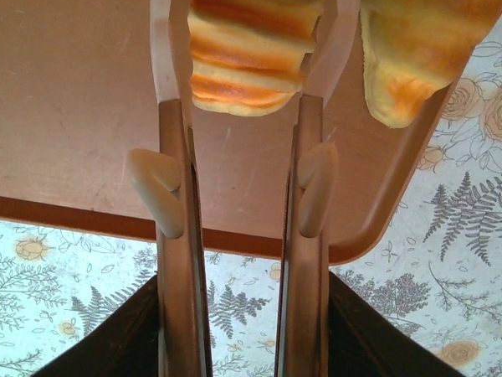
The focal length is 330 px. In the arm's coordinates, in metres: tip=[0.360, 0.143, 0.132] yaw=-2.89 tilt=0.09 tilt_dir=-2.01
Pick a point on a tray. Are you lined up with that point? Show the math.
Tray: at (68, 100)
Where the gripper would land: (229, 156)
Offset right in the picture ≈ -0.092 m
Offset up in the picture ≈ 0.037 m
Picture right, in the arm's axes = (cos(yaw), sin(yaw)) = (cos(-2.89), sin(-2.89)) = (-0.969, -0.249)
Picture up, in the arm's axes = (-sin(yaw), cos(yaw)) = (0.249, -0.969)
Move = offset right × picture right + offset up × picture up = -0.092 × (-0.969, -0.249) + 0.037 × (0.249, -0.969) = (0.098, -0.013) m
Goal = tip + move = (0.360, 0.143) + (0.098, -0.013) = (0.458, 0.130) m
Distance to move = √(0.098² + (-0.013)²) = 0.099 m
Lined up (within 0.02 m)? 0.099 ≥ 0.02, so no
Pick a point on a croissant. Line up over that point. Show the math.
Croissant: at (418, 43)
Where the gripper would land: (229, 156)
Offset right in the picture ≈ 0.087 m
Offset up in the picture ≈ 0.064 m
Picture right, in the arm's axes = (cos(yaw), sin(yaw)) = (cos(-2.89), sin(-2.89)) = (-0.969, -0.249)
Picture up, in the arm's axes = (-sin(yaw), cos(yaw)) = (0.249, -0.969)
Move = offset right × picture right + offset up × picture up = 0.087 × (-0.969, -0.249) + 0.064 × (0.249, -0.969) = (-0.068, -0.084) m
Goal = tip + move = (0.360, 0.143) + (-0.068, -0.084) = (0.292, 0.059) m
Distance to move = √((-0.068)² + (-0.084)²) = 0.108 m
Lined up before moving (within 0.02 m)? 0.108 ≥ 0.02, so no
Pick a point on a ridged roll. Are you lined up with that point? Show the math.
Ridged roll: at (248, 59)
Where the gripper would land: (229, 156)
Offset right in the picture ≈ 0.008 m
Offset up in the picture ≈ 0.059 m
Picture right, in the arm's axes = (cos(yaw), sin(yaw)) = (cos(-2.89), sin(-2.89)) = (-0.969, -0.249)
Picture up, in the arm's axes = (-sin(yaw), cos(yaw)) = (0.249, -0.969)
Move = offset right × picture right + offset up × picture up = 0.008 × (-0.969, -0.249) + 0.059 × (0.249, -0.969) = (0.007, -0.059) m
Goal = tip + move = (0.360, 0.143) + (0.007, -0.059) = (0.367, 0.084) m
Distance to move = √(0.007² + (-0.059)²) = 0.059 m
Lined up (within 0.02 m)? 0.059 ≥ 0.02, so no
